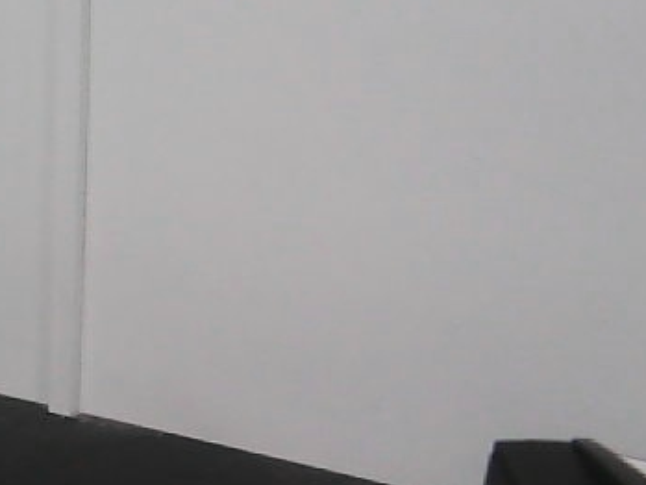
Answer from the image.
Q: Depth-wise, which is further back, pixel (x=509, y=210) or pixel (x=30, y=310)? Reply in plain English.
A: Pixel (x=30, y=310).
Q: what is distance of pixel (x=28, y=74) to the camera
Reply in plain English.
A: Pixel (x=28, y=74) sits about 0.808 meters away.
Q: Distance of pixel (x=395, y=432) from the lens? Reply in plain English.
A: Maybe 0.771 meters.
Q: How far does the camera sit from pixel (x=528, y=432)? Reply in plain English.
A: 0.741 meters or so.
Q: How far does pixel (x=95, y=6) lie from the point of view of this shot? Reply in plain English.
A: I'd say 0.779 meters.
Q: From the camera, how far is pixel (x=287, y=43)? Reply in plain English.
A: Depth: 0.739 meters.
